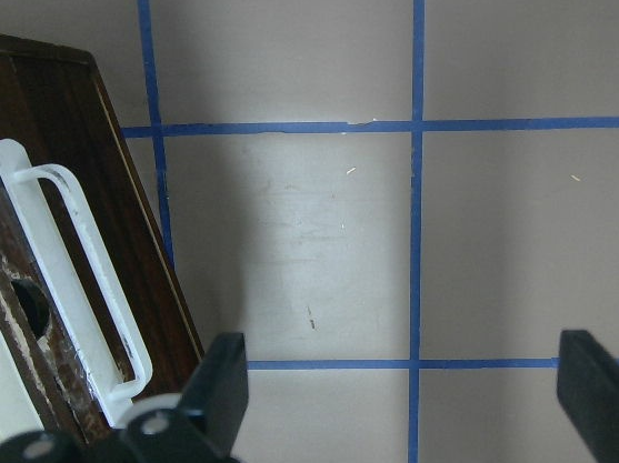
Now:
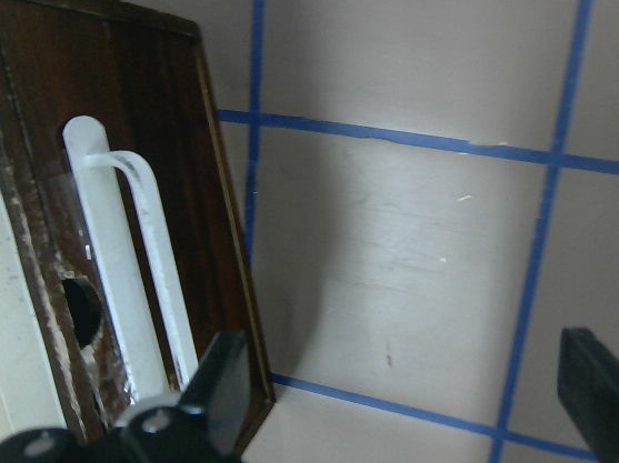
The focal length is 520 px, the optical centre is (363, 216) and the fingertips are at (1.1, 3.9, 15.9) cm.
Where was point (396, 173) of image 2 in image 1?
[291, 159]
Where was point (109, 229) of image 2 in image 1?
[44, 234]
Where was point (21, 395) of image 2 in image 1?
out of view
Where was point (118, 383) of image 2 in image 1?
[73, 367]
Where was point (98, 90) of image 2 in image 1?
[13, 117]
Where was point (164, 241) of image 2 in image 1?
[97, 236]
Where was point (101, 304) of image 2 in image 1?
[47, 301]
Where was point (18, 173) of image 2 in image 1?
out of view
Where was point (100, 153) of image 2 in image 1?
[26, 169]
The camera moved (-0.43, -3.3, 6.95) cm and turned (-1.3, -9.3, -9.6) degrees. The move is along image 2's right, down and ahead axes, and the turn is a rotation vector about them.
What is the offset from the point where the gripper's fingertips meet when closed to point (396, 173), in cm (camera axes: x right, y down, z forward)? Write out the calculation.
Match in image 1: (291, 159)
Lens distortion: small
With the camera's turn undone = (291, 159) rotated by (1.3, 9.3, 9.6) degrees = (387, 143)
Parallax in y = 143 − 173 = -30 px
Pixels from centre = 143 − 216 = -73 px
Depth = (focal length × move down − pixels from centre × move ahead) / parallax = (520 × (-3.3) − (-73) × 6.95) / (-30) = (-1716 − (-507.35)) / (-30) = -1208.65 / (-30) = 40.3 cm
Right of the camera = (x − centre x) × depth / focal length = (396 − 363) × 40.3 / 520 = 2.6 cm
Down from the camera = (y − centre y) × depth / focal length = (173 − 216) × 40.3 / 520 = -3.3 cm
From the fingertips = (right, down, depth) − fingertips = (2.6, -3.3, 40.3) − (1.1, 3.9, 15.9) = (1.5, -7.2, 24.4) cm
Between the fingers? no
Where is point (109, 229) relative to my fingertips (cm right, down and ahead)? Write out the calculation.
Match in image 1: (44, 234)
Lens distortion: small
With the camera's turn undone = (44, 234) rotated by (1.3, 9.3, 9.6) degrees = (152, 179)
Parallax in y = 179 − 229 = -50 px
Pixels from centre = 179 − 216 = -37 px
Depth = (focal length × move down − pixels from centre × move ahead) / parallax = (520 × (-3.3) − (-37) × 6.95) / (-50) = (-1716 − (-257.15)) / (-50) = -1458.85 / (-50) = 29.2 cm
Right of the camera = (x − centre x) × depth / focal length = (109 − 363) × 29.2 / 520 = -14.3 cm
Down from the camera = (y − centre y) × depth / focal length = (229 − 216) × 29.2 / 520 = 0.7 cm
From the fingertips = (right, down, depth) − fingertips = (-14.3, 0.7, 29.2) − (1.1, 3.9, 15.9) = (-15.4, -3.2, 13.3) cm
Between the fingers? no
